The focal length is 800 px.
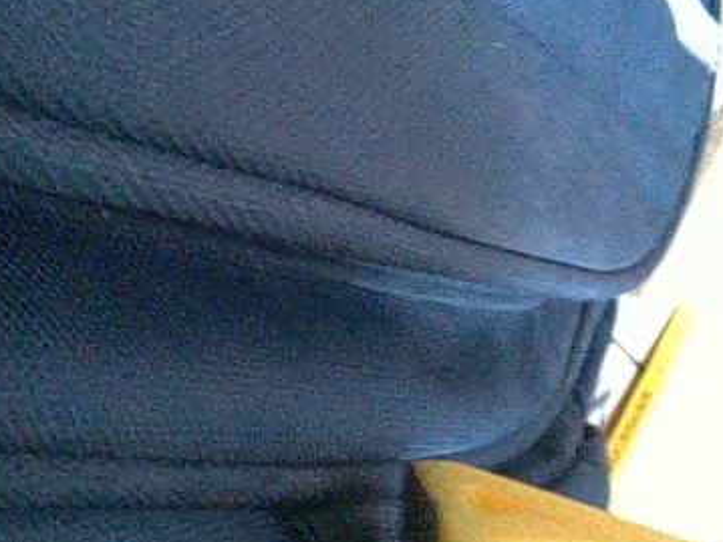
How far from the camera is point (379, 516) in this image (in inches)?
3.75

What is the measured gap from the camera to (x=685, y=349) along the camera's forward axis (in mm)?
562

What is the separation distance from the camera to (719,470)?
739mm

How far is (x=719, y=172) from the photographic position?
1.341 feet

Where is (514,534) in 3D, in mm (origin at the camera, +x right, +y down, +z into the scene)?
(14, 24, 76)

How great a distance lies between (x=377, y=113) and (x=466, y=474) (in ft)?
0.142

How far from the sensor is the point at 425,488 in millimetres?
84

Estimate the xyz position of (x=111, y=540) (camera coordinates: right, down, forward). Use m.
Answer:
(-0.023, 0.024, 0.071)

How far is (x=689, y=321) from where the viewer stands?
55.9 cm

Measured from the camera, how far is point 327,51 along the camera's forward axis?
9.1 centimetres

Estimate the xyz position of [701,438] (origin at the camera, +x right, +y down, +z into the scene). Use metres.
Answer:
(0.291, 0.142, 0.740)

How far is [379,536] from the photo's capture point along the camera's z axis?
9.3 cm

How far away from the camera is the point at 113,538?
0.236 feet
